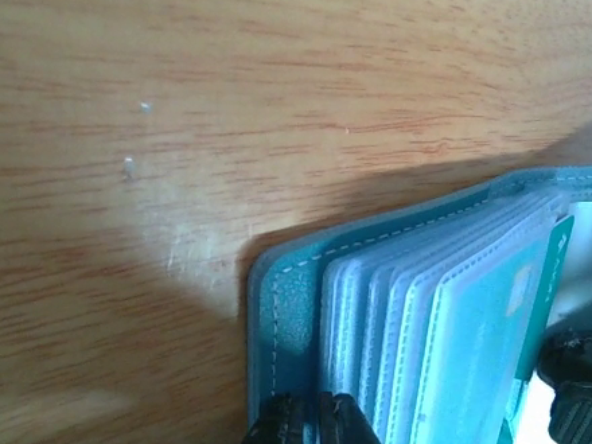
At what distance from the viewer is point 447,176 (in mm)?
106

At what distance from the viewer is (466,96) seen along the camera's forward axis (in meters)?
0.10

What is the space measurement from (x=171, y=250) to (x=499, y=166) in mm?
79

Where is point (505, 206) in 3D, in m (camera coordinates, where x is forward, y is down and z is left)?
(0.111, -0.003, -0.045)

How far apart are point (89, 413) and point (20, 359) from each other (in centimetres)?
1.4

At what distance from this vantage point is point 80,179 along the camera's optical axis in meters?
0.06

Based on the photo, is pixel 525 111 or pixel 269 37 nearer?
pixel 269 37

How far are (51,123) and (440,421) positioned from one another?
85 millimetres

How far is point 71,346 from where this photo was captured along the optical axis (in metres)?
0.07

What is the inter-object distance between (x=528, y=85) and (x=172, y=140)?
8.3 cm

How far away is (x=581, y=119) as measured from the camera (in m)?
0.14

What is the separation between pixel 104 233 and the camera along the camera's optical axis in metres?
0.07

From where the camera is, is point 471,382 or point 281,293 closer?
point 281,293

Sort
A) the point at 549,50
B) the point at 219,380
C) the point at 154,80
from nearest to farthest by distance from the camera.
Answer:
the point at 154,80
the point at 219,380
the point at 549,50

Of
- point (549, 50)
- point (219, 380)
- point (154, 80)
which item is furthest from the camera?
point (549, 50)

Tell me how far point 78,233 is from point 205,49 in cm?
2.7

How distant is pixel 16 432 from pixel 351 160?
62 mm

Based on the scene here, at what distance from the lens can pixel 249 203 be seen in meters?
0.08

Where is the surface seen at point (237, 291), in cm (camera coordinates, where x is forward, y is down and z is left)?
(8.2, 1.1, 0.9)

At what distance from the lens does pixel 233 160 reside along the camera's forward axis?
0.241 feet

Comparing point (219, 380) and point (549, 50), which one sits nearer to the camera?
point (219, 380)

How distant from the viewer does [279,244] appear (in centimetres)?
8.4

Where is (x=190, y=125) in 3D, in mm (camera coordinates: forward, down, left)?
(68, -12, 13)
